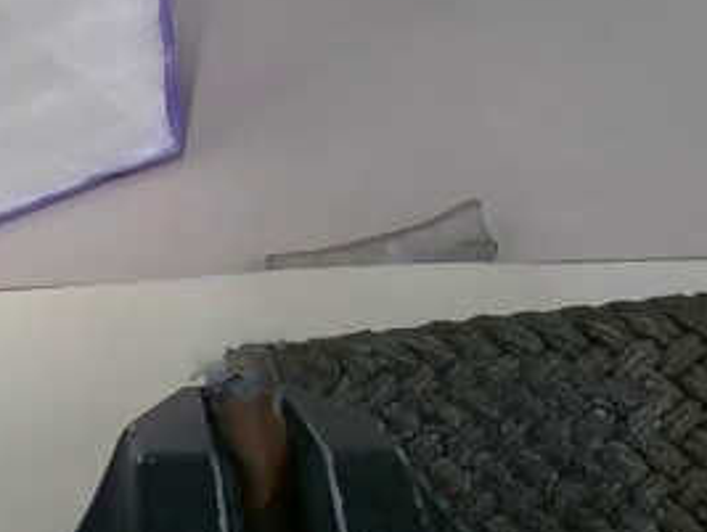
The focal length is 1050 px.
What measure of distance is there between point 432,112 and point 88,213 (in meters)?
0.067

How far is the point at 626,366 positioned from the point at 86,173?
0.092 meters

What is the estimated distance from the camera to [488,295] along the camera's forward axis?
0.520ft

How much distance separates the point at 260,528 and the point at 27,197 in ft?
0.346

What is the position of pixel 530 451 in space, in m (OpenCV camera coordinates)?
(0.020, 0.022, 0.126)

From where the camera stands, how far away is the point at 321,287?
6.39 inches

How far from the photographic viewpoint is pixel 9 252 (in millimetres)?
169

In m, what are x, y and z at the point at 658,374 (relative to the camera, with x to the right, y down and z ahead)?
(0.036, 0.013, 0.132)

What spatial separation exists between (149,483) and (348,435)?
15 mm

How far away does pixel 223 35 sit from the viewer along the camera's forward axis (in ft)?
0.738

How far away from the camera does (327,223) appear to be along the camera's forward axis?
0.175 metres

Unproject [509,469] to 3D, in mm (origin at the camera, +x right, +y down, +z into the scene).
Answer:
(18, 24, 124)

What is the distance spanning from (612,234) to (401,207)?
0.108 ft

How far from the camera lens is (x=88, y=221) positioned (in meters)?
0.175

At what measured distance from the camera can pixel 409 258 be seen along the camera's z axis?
16.7 cm

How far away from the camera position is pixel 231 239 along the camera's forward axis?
17.3cm

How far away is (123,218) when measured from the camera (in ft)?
0.579
